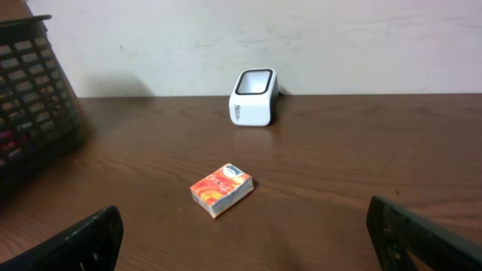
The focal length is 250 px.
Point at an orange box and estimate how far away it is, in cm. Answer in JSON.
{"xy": [218, 191], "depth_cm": 32.2}
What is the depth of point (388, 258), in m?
0.083
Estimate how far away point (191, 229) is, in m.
0.309
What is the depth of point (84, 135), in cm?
62.5
